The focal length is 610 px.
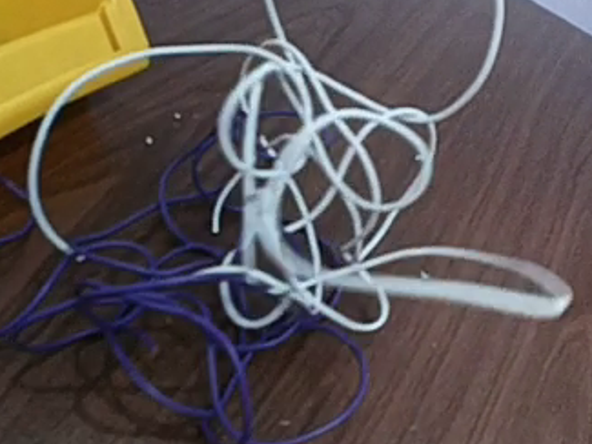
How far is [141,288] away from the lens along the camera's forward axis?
7.08 inches

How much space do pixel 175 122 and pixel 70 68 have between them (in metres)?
0.058

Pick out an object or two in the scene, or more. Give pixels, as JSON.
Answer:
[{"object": "thin purple cable", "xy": [152, 313]}]

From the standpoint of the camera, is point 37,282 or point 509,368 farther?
point 509,368

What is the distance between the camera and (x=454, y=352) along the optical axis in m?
0.204

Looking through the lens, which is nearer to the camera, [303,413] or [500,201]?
[303,413]

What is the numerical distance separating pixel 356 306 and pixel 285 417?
0.171ft

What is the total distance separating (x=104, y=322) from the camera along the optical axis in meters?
0.174

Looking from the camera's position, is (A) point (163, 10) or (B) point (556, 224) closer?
(B) point (556, 224)

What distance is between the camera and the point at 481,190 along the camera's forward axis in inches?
10.99

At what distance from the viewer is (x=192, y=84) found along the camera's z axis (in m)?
0.277

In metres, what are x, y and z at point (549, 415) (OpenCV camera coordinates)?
(0.090, 0.064, 0.196)

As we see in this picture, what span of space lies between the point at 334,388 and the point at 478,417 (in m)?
0.050

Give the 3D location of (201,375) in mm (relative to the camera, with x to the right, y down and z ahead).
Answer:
(-27, 44, 171)

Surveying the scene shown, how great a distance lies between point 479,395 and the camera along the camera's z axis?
0.636 ft

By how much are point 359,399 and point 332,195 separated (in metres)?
0.090

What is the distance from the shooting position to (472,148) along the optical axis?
304 millimetres

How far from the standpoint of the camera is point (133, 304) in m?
0.182
